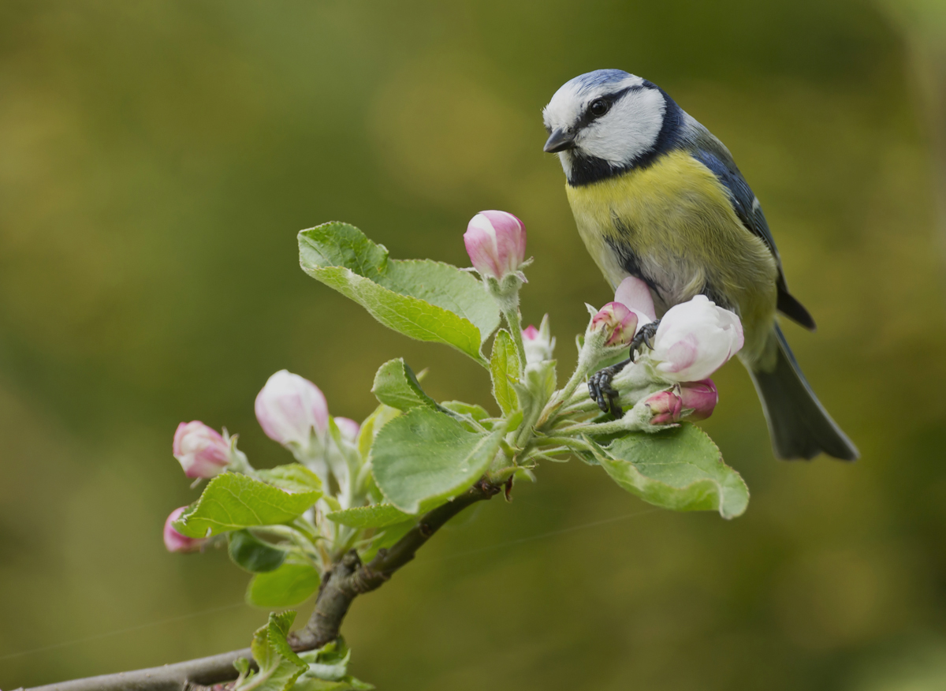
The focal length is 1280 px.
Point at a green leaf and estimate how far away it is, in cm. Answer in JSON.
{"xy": [401, 289], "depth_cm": 25.9}
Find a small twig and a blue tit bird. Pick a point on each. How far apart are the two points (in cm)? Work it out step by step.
Small twig: at (374, 571), depth ≈ 23.7 cm
Blue tit bird: at (682, 237), depth ≈ 31.7 cm
Difference across the image ≈ 9.8 cm
Depth difference = 31.7 - 23.7 = 8.0 cm
Straight-line distance = sqrt(difference across the image^2 + depth difference^2) = sqrt(9.8^2 + 8.0^2) = 12.7 cm
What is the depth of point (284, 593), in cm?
27.1
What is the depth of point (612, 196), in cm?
31.5
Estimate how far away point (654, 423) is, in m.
0.23
